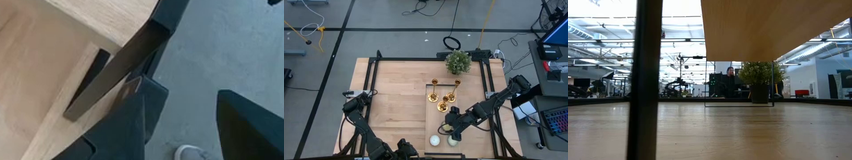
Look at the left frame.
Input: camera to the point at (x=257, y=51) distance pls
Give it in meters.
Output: 1.545 m
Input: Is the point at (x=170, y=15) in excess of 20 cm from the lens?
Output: no
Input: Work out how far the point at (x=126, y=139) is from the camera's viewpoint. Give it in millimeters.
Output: 76 mm
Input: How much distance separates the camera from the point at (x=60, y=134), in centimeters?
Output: 28.8 cm
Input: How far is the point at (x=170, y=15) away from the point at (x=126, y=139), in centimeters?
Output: 7.5 cm
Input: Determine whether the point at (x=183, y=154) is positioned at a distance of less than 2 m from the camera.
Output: yes
